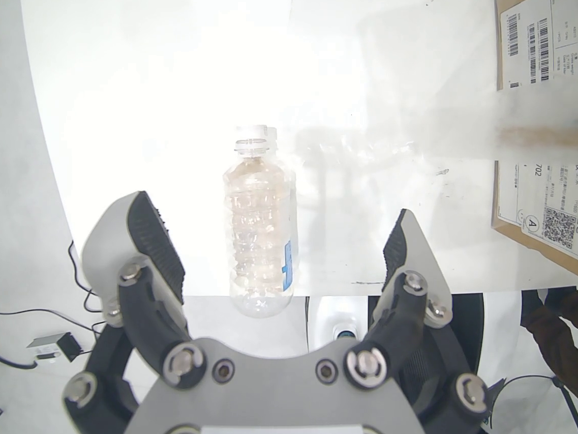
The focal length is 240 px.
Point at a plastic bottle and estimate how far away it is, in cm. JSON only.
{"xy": [256, 185], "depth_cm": 20.4}
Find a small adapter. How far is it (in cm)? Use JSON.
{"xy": [46, 349], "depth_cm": 108.5}
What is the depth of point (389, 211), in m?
0.260
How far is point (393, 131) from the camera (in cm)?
23.8
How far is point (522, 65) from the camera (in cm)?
18.9
